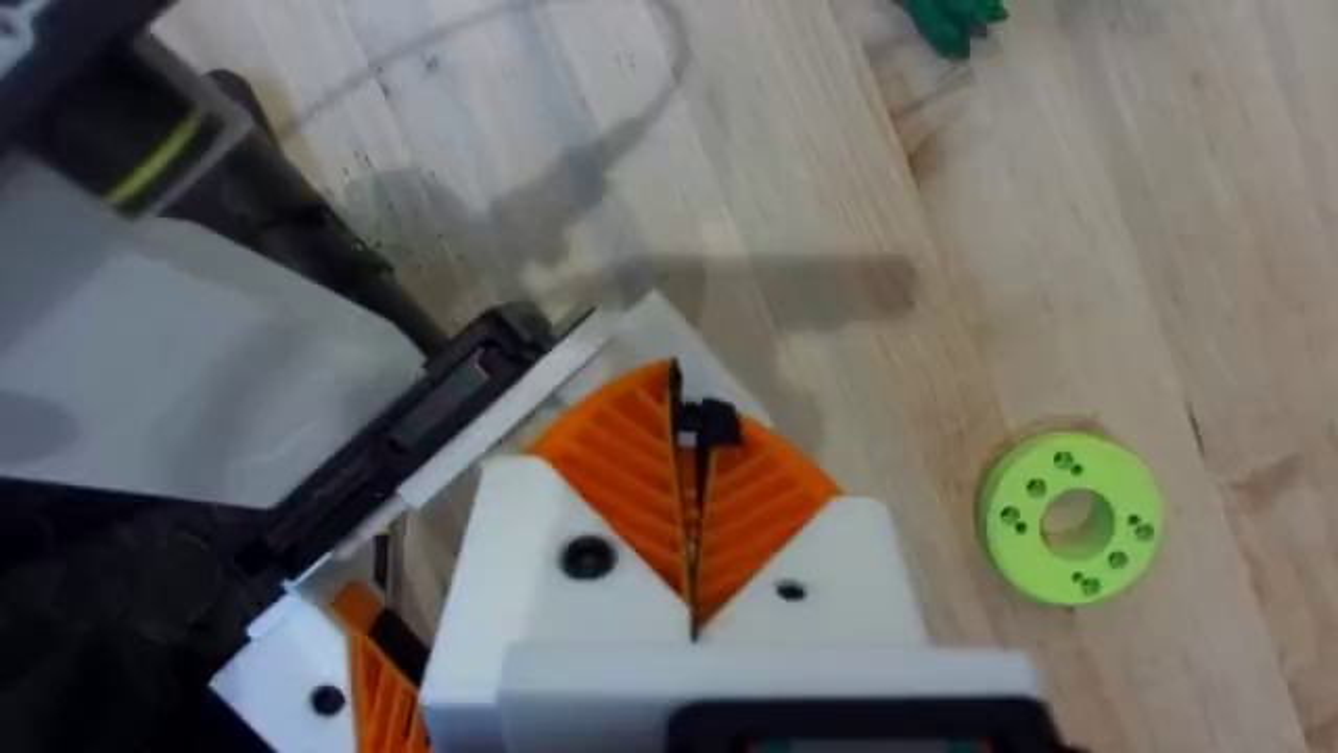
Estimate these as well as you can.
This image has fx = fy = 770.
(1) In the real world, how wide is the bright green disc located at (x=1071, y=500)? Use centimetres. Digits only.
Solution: 9.0
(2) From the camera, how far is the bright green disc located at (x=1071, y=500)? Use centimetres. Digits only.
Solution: 39.8
